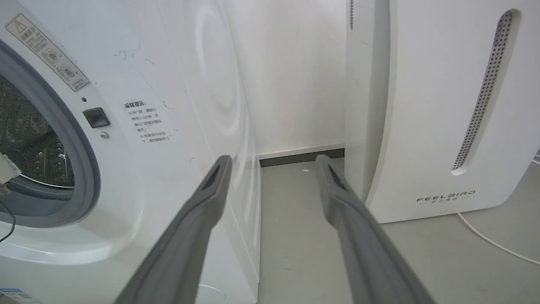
the smooth grey gasket at [88, 169] camera distance - 0.278 m
farther one between point [354, 231] and point [245, 191] - point [245, 191]
dist point [245, 191] to the smooth grey gasket at [88, 169] - 0.296 m
